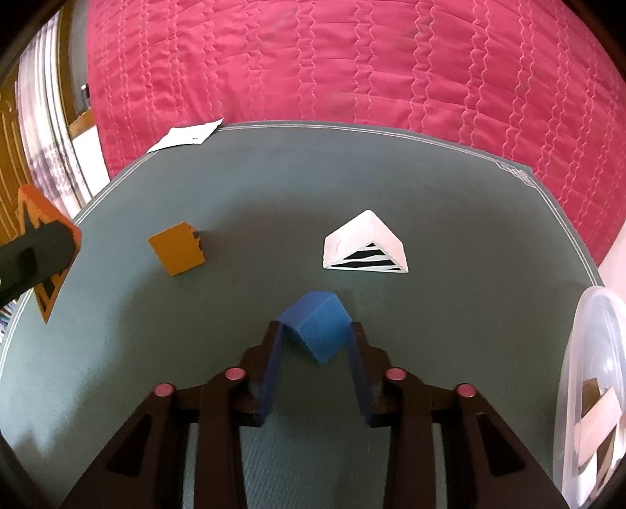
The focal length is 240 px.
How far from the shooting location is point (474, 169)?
278mm

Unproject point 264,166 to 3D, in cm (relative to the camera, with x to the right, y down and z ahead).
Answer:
(-5.8, -11.6, 26.5)

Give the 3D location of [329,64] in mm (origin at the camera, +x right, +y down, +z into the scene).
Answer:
(27, -345, 309)

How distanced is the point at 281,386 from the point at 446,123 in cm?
45.7

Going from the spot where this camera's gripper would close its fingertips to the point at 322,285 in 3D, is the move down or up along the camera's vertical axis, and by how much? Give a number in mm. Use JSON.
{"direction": "up", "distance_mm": 24}

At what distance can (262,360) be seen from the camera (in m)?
0.086

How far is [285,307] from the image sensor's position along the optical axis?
14.4 centimetres

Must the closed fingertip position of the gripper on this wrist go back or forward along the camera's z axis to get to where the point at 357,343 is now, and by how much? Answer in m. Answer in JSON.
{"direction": "back", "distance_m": 0.030}

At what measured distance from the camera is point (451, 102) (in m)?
0.298

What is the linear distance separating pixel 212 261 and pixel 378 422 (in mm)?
153

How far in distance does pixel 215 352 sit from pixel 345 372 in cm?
7.3

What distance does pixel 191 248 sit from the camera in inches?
6.05

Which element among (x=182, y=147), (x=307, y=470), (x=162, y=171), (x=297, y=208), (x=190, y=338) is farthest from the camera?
(x=182, y=147)

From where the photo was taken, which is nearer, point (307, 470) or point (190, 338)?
point (307, 470)

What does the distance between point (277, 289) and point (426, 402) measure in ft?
0.368

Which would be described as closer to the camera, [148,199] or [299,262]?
[299,262]

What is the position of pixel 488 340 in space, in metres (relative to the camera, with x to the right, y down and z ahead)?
(0.113, 0.048, 0.121)

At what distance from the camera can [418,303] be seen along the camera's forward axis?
5.62 inches

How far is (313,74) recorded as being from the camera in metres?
0.327

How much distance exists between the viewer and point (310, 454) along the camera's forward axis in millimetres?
89

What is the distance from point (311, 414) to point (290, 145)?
1.048 feet

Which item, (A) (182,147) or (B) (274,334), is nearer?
(B) (274,334)

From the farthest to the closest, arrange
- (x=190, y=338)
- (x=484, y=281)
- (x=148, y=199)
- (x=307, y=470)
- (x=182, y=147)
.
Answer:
(x=182, y=147)
(x=148, y=199)
(x=484, y=281)
(x=190, y=338)
(x=307, y=470)

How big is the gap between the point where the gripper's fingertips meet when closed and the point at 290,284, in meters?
0.039

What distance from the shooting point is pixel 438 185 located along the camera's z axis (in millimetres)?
239

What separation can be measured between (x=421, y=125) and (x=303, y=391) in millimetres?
439

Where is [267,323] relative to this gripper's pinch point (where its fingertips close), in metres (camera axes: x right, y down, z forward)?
(-0.028, -0.003, 0.008)
